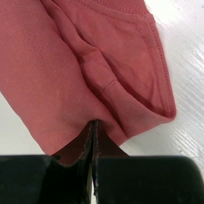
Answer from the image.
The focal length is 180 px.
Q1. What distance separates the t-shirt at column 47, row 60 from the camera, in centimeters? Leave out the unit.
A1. 13.8

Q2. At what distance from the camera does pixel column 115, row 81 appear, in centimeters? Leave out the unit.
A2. 14.7

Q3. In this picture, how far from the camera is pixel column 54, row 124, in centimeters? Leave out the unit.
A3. 15.1

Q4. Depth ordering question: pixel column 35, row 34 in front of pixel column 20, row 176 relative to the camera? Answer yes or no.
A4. no

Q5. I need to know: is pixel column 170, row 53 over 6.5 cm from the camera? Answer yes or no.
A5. yes

